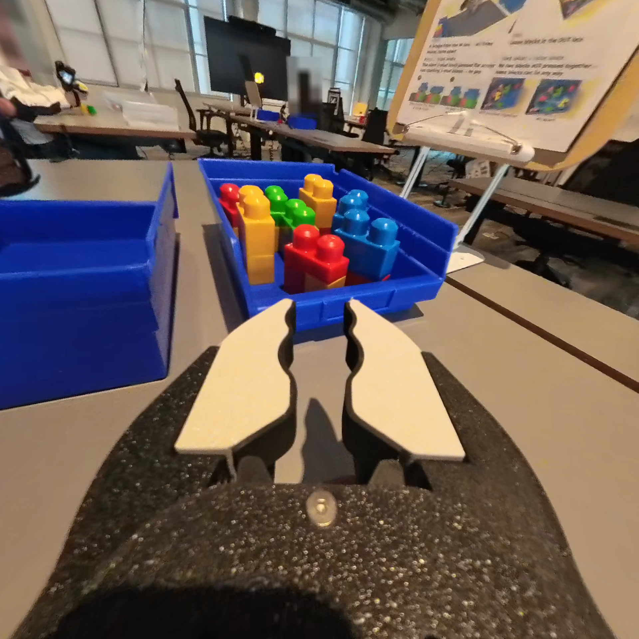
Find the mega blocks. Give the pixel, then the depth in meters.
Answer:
[308, 228], 0.271 meters

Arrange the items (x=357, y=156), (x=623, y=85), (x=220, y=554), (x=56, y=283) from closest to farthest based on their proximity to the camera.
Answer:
(x=220, y=554) → (x=56, y=283) → (x=623, y=85) → (x=357, y=156)

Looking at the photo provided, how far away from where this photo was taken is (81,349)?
0.170 m

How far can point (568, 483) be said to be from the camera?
0.182 metres

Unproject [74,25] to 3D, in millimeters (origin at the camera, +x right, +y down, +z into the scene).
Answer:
(-4136, -4963, 4530)

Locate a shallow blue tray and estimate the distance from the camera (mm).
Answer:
(321, 312), 235 mm

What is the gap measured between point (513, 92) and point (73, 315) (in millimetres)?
545

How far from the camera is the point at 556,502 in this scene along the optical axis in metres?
0.172

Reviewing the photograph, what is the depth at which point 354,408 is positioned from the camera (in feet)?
0.233

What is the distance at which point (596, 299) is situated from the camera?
7.001 feet

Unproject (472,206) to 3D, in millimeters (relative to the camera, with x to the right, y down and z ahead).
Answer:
(876, -649, 1539)

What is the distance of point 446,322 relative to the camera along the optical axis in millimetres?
311

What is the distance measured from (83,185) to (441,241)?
0.682 meters

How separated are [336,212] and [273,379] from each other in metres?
0.287

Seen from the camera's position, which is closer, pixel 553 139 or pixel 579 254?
pixel 553 139

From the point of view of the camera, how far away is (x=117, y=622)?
0.037 meters

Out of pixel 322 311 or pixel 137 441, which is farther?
pixel 322 311

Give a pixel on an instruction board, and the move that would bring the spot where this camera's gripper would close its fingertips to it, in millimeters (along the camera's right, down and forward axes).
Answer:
(501, 79), offset (251, -319, 226)

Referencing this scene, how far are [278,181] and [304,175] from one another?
0.144 ft

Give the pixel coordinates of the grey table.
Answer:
(518, 380)

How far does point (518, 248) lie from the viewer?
113.35 inches
